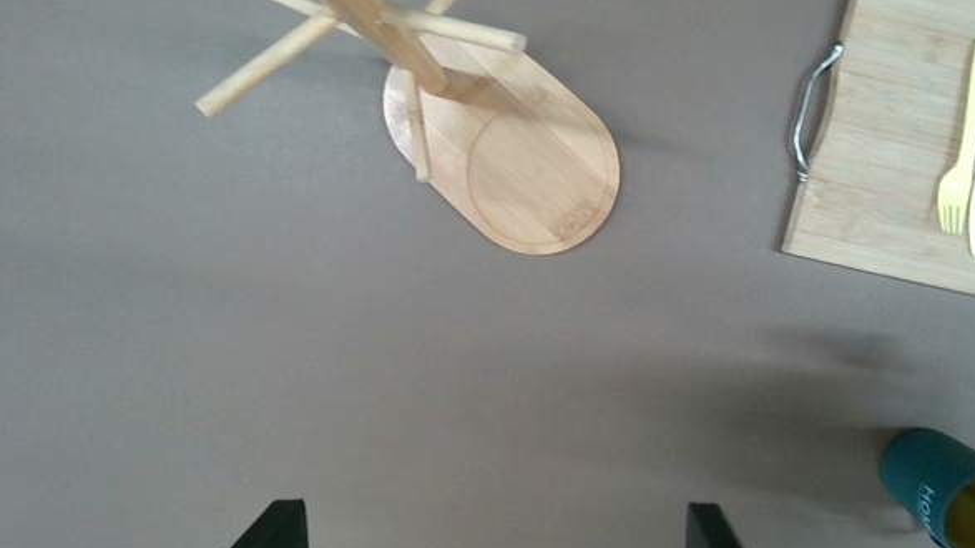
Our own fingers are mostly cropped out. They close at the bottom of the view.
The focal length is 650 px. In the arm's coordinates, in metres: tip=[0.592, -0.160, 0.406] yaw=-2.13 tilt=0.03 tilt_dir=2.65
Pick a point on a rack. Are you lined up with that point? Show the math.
Rack: at (532, 165)
Where the gripper would land: (524, 311)
Error right in the image ~ 0.009 m
Error up in the image ~ 0.126 m
Image right, in the arm's axes = (cos(yaw), sin(yaw)) = (cos(-2.13), sin(-2.13)) = (-0.531, -0.848)
Image up, in the arm's axes = (-sin(yaw), cos(yaw)) = (0.848, -0.531)
Move = error right * image right + error up * image up = 0.009 * (-0.531, -0.848) + 0.126 * (0.848, -0.531) = (0.102, -0.075) m
New position = tip + move = (0.592, -0.160) + (0.102, -0.075) = (0.694, -0.235) m
Distance to move = sqrt(0.102**2 + (-0.075)**2) = 0.127 m
Lined up (within 0.02 m)? 0.127 >= 0.02, so no
